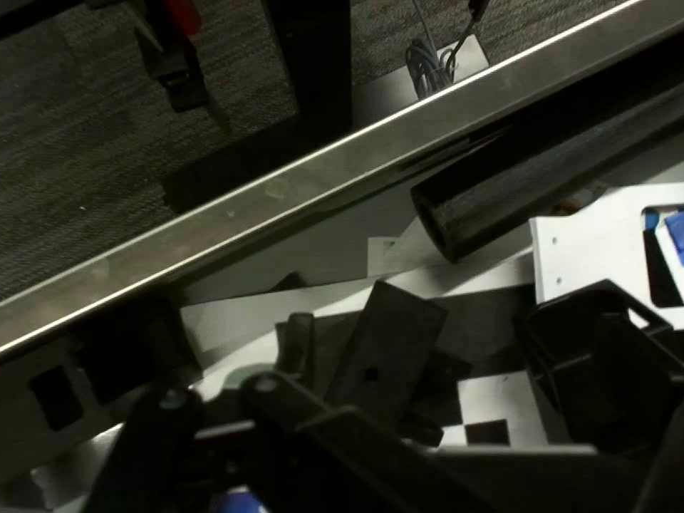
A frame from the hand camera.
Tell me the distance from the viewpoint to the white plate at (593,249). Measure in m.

0.241m.

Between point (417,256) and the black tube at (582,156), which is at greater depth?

Point (417,256).

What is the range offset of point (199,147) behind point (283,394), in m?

0.869m.

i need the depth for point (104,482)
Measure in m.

0.087m.

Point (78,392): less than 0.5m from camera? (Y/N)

Y.

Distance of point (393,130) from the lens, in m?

0.190m.

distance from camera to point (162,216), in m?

0.977m.

